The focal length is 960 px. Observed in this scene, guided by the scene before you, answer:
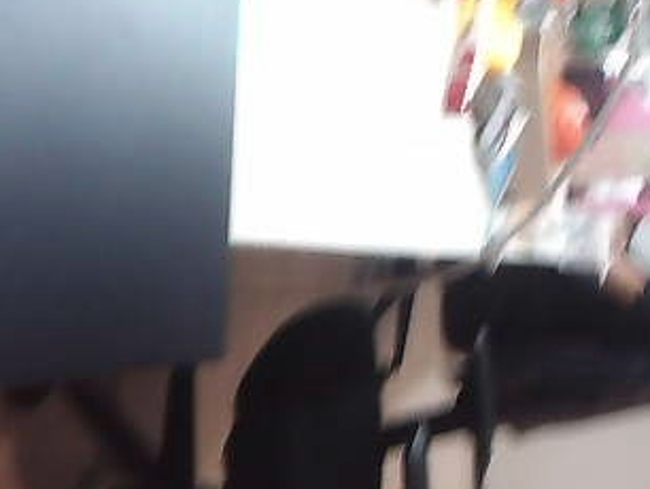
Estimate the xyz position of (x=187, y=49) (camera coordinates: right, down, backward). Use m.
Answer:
(-0.032, -0.046, -0.229)

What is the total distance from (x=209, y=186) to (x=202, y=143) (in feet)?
0.035

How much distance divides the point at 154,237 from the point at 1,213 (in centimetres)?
5.2

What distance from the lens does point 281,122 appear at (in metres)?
0.344

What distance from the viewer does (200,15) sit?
23.6cm

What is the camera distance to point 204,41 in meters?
0.238

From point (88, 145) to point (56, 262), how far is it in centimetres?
2.5

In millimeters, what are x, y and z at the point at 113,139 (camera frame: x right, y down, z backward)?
(-42, -21, -195)

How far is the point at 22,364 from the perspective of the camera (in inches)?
6.53

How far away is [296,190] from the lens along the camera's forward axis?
358mm

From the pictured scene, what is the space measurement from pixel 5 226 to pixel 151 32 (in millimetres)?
68

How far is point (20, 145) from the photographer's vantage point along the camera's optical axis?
167 millimetres

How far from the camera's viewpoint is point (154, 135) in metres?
0.212

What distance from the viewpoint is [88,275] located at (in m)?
0.186

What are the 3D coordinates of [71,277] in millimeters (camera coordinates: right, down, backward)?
(-46, 6, -180)

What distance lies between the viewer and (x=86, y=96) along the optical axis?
7.33 inches
